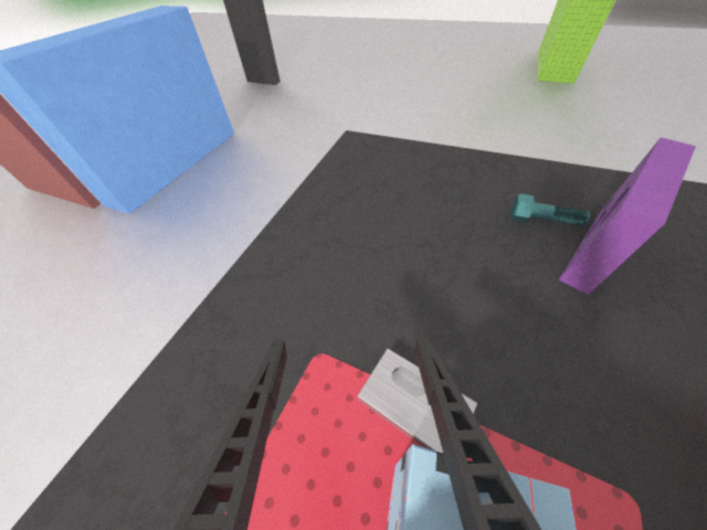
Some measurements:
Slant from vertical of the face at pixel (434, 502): 90 degrees
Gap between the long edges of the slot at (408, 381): 14 millimetres
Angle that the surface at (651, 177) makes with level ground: 0 degrees
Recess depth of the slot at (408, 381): 8 millimetres
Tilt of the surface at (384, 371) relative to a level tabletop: 0 degrees
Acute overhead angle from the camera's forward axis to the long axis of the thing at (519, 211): 67 degrees
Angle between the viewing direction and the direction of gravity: 39 degrees
